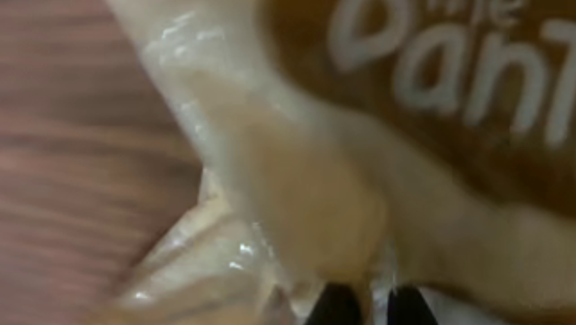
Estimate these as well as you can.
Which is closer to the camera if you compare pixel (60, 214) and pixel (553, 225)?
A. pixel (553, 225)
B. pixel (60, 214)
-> A. pixel (553, 225)
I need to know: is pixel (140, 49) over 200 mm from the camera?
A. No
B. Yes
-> A. No
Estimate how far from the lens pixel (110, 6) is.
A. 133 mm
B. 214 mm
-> A. 133 mm
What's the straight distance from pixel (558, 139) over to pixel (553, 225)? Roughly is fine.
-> 18 mm.
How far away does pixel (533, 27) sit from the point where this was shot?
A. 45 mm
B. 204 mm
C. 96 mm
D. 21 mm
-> C. 96 mm
